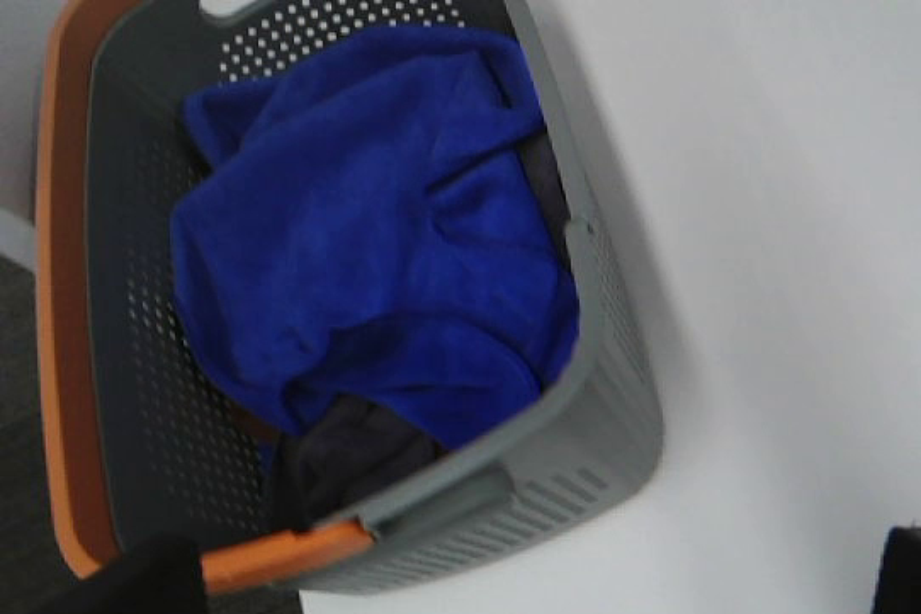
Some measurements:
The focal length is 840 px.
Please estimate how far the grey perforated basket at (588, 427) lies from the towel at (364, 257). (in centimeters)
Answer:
22.9 centimeters
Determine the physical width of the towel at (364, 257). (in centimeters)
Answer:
22.2 centimeters
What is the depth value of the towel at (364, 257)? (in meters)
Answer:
0.520 meters
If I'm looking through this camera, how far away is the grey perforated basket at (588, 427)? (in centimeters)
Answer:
35.6 centimeters
